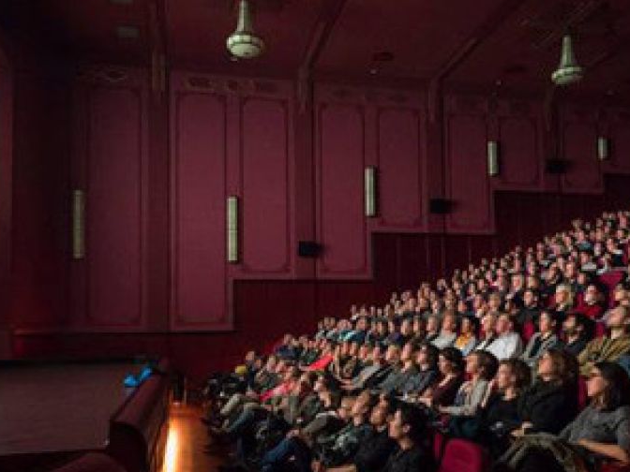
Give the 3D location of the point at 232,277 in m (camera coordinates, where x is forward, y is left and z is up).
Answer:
(7.62, 0.95, -0.50)

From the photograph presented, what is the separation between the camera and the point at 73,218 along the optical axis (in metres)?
7.16

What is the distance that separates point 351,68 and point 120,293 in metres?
3.76

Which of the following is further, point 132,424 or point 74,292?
point 74,292

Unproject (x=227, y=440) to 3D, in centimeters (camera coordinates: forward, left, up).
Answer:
(447, 60, -142)

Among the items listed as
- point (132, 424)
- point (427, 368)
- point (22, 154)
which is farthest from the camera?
point (22, 154)

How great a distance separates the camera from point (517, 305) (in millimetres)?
4849

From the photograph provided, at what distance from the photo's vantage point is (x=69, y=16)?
6594 millimetres

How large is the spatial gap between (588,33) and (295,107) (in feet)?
10.9

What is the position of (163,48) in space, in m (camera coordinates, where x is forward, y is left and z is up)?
(7.34, 1.63, 2.01)

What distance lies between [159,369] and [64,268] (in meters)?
3.91

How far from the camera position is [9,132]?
17.6ft

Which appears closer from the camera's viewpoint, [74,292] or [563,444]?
[563,444]

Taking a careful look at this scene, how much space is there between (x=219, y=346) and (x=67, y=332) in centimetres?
162

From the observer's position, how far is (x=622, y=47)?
295 inches

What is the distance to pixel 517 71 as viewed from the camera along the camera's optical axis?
8162 mm

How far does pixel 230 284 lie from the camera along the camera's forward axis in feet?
24.9

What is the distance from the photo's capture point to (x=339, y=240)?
804 cm

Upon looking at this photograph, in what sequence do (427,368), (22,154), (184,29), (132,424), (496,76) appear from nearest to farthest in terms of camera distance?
(132,424)
(427,368)
(22,154)
(184,29)
(496,76)

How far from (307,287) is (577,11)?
13.3 ft

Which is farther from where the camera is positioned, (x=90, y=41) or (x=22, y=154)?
(x=90, y=41)

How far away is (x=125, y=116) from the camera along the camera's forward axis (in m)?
7.56

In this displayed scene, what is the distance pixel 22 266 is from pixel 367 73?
4579 mm
